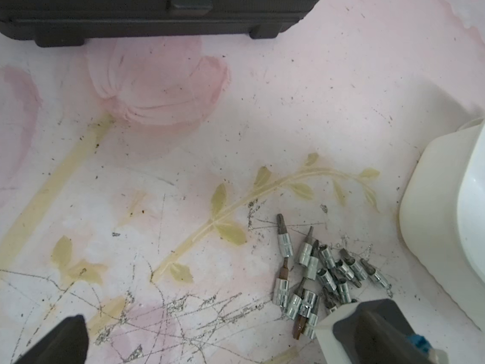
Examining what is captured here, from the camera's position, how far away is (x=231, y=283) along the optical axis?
0.753 feet

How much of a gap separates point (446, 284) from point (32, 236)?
1.243 ft

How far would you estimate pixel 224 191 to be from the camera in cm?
23.3

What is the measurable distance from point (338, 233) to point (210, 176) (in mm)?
138

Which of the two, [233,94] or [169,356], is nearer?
[169,356]

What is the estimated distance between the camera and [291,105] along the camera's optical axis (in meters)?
0.27

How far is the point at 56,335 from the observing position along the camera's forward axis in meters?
0.08

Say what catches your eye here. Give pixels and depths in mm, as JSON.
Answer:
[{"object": "storage box", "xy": [437, 238], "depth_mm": 274}]

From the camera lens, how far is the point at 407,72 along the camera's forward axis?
1.151 ft

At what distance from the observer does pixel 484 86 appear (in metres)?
0.42

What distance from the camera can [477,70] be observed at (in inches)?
16.47

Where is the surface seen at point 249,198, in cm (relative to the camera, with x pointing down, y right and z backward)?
(1.2, 0.5, -24.3)

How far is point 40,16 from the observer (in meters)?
0.15

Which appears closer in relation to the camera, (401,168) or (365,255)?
(365,255)

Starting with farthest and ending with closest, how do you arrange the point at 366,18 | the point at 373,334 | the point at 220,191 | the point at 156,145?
1. the point at 366,18
2. the point at 220,191
3. the point at 156,145
4. the point at 373,334

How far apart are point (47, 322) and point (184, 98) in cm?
17.0

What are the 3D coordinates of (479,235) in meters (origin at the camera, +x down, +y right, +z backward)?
(0.060, 0.288, -0.378)

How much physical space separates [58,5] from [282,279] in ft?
0.77
